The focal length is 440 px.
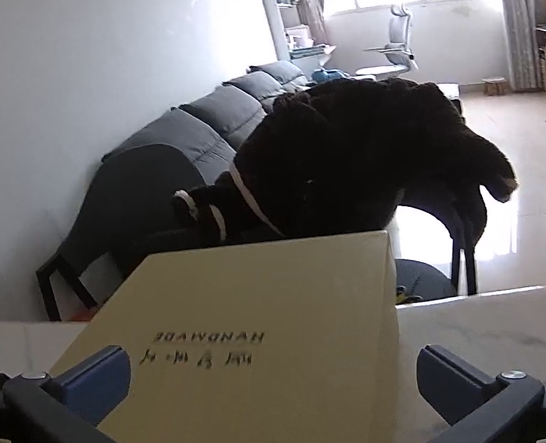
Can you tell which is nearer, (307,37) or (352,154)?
(352,154)

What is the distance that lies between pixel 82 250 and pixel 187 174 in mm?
378

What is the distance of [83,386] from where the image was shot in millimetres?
97

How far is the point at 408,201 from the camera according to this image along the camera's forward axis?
979 mm

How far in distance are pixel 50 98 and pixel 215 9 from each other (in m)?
1.656

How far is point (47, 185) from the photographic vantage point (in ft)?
3.874

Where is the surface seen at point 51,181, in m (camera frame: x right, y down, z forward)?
(-0.643, -0.122, 1.195)

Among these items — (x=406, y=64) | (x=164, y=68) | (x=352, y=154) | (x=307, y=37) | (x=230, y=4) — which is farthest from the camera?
(x=307, y=37)

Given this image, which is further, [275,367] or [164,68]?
[164,68]

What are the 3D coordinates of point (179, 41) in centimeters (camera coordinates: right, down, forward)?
(-45.9, -89.1, 206.4)

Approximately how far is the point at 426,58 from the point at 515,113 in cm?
121.6

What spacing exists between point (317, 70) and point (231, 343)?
3.574 metres

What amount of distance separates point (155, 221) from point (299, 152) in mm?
501

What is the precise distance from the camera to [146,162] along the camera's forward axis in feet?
3.840

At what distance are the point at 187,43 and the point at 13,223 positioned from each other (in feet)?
4.780

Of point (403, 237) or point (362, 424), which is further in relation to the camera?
point (403, 237)

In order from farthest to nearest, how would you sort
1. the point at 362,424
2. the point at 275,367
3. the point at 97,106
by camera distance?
the point at 97,106 > the point at 275,367 > the point at 362,424

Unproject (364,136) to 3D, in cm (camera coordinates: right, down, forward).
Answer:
(19.1, -17.9, 92.3)

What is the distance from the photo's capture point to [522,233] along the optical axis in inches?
73.56

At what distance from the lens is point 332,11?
431.4cm

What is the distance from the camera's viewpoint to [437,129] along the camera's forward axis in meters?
0.879

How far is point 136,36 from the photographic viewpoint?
168.6cm

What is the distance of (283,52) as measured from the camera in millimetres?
3734
